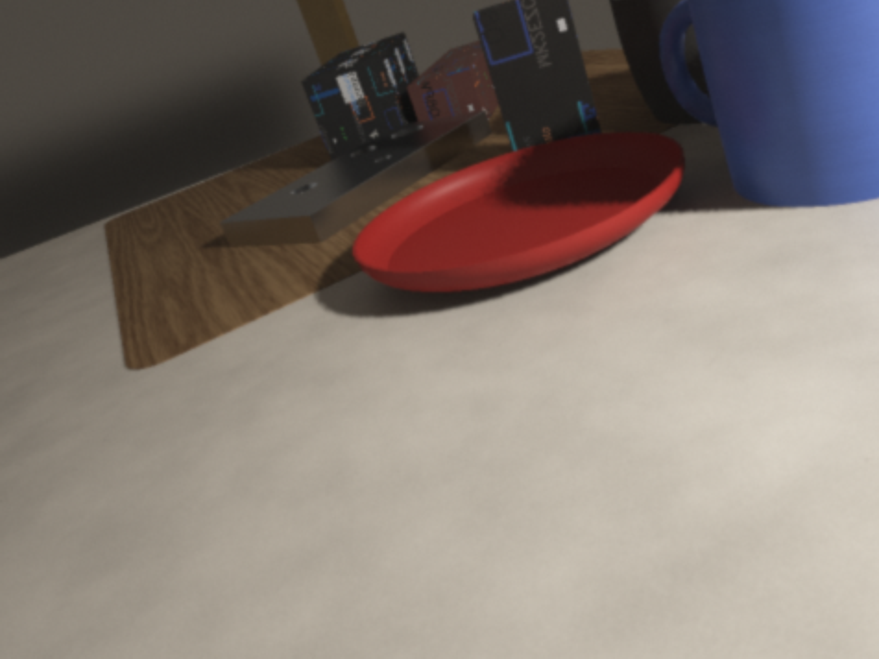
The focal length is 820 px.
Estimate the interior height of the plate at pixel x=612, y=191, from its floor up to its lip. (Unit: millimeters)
roughly 13 millimetres
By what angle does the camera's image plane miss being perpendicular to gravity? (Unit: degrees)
roughly 66 degrees
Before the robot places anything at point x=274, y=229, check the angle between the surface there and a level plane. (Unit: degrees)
roughly 90 degrees
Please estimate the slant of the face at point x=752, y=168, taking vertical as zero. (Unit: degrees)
roughly 4 degrees
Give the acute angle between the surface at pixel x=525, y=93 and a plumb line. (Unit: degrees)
roughly 0 degrees
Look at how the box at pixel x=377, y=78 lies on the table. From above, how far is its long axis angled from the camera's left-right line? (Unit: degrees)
roughly 85 degrees
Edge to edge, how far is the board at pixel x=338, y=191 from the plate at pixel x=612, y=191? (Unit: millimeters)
roughly 60 millimetres
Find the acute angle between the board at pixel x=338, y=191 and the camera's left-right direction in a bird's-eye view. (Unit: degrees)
roughly 51 degrees
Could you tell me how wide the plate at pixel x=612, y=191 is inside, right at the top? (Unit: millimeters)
roughly 137 millimetres
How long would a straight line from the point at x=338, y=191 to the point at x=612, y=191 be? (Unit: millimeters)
roughly 169 millimetres
